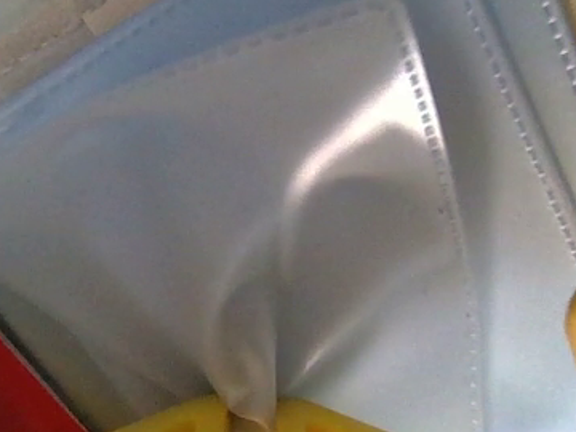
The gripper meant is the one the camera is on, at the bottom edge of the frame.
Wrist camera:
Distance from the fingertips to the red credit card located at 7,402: 3.5 cm.
